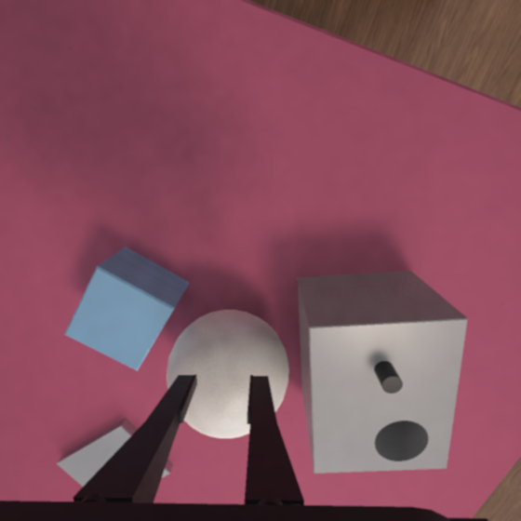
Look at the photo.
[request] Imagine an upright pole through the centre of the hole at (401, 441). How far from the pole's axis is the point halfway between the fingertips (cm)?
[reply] 9.9
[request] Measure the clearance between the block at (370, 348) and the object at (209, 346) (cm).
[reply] 0.9
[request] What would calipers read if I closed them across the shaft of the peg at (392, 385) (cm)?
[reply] 0.9
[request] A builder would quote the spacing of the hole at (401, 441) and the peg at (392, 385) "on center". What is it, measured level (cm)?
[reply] 4.5
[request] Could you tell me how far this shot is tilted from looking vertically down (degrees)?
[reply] 19
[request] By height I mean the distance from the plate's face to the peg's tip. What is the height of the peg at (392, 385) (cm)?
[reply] 1.1
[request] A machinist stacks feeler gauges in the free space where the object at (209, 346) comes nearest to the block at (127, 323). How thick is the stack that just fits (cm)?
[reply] 1.0
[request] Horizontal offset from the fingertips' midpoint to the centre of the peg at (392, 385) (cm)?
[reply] 7.1
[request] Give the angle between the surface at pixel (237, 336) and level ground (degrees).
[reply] 66
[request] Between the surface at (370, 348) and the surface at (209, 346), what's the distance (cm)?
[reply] 7.4
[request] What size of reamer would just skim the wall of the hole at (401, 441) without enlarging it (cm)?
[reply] 2.6
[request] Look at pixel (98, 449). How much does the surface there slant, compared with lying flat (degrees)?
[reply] 0
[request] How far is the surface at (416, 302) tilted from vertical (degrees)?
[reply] 0
